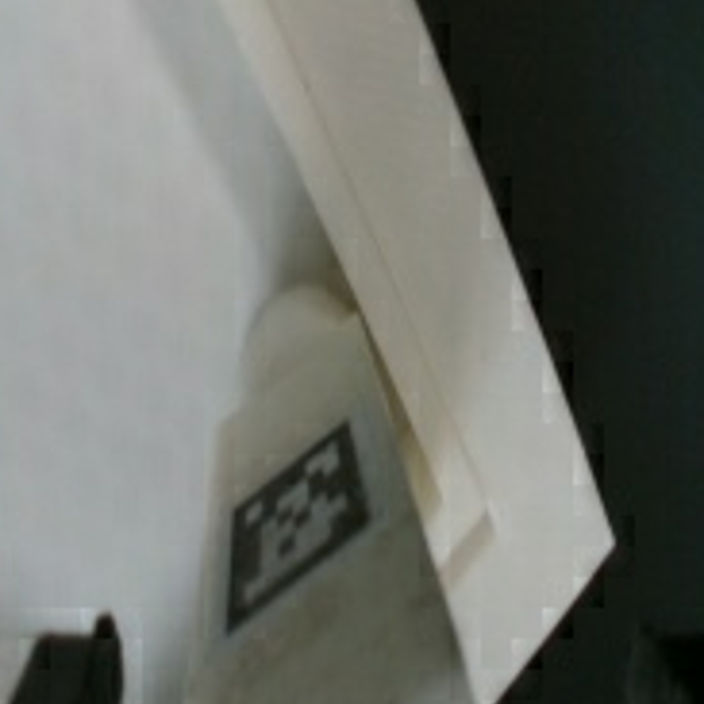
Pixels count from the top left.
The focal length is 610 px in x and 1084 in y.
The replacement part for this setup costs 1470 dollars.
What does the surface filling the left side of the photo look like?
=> A plain, pale whitish surface
How far would I have to move to get from the leg at (305,540) to pixel (448,286) in a straight line? In centimetres, please.
=> 5.0 centimetres
closest to cam between the leg at (305,540) and pixel (621,528)?
=> the leg at (305,540)
Determine whether pixel (75,71) is positioned at a distance of less than 5.7 centimetres from the camera. (Y/N)
=> N
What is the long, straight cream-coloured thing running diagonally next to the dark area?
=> It looks like a raised edge or border strip with a corner near the lower right.
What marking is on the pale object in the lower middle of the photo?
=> It has a black and white square-patterned marker, like a fiducial tag.
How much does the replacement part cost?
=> 1470 dollars
I'd like to know the distance between pixel (278,378) and pixel (17,625). In centimetres, please.
=> 7.8 centimetres
